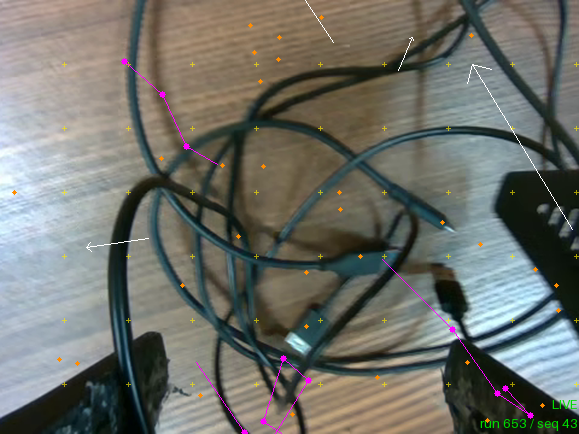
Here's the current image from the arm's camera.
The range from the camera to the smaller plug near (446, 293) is 21.2 cm.
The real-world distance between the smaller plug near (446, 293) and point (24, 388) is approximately 21.9 cm.
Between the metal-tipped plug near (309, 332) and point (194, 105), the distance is 12.7 cm.
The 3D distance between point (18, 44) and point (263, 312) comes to 16.2 cm.
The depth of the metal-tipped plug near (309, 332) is 20.6 cm.
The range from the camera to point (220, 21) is 17.8 cm.
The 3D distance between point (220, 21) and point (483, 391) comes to 17.5 cm.
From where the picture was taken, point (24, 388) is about 19.4 cm away.
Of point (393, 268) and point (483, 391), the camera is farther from point (393, 268).
